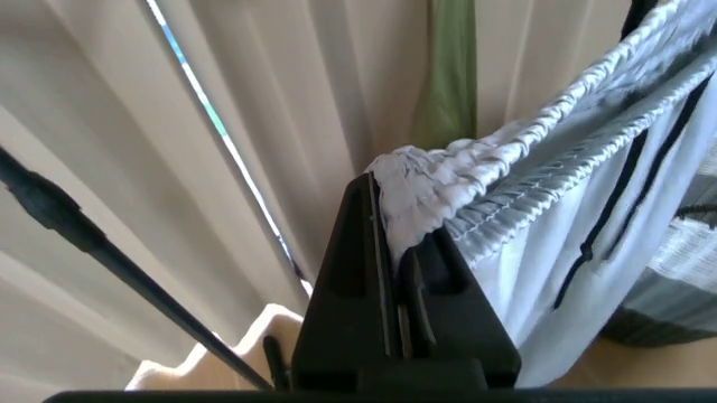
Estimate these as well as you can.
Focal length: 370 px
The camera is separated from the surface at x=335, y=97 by 25.2 inches.
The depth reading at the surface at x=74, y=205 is 13.5 inches.
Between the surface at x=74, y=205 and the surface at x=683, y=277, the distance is 36.7 inches.
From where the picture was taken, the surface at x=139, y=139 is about 22.6 inches away.
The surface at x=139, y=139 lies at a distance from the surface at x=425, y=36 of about 19.7 inches.
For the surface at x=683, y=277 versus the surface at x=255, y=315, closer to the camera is the surface at x=683, y=277.
